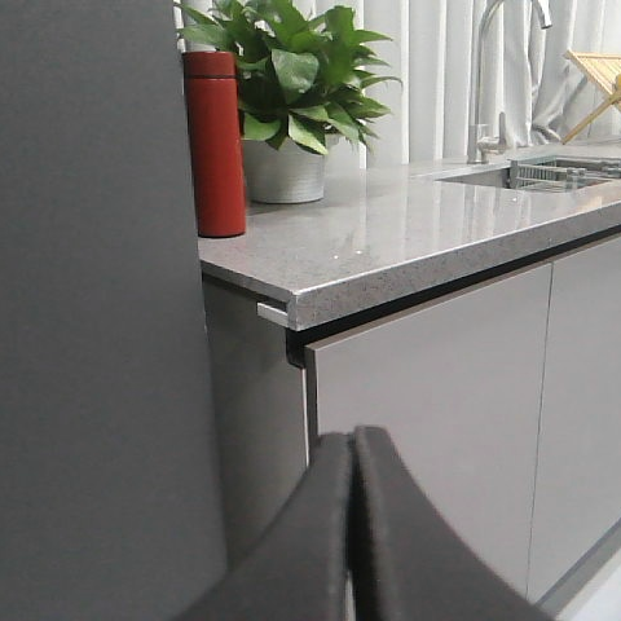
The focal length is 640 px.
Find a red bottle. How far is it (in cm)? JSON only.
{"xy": [207, 70], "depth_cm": 79.3}
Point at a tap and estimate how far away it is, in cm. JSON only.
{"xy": [480, 145], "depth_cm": 175.7}
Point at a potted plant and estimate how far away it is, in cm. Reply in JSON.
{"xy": [304, 70], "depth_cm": 98.9}
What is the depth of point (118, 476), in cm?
57.4
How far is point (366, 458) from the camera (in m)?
0.098
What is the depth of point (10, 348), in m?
0.478
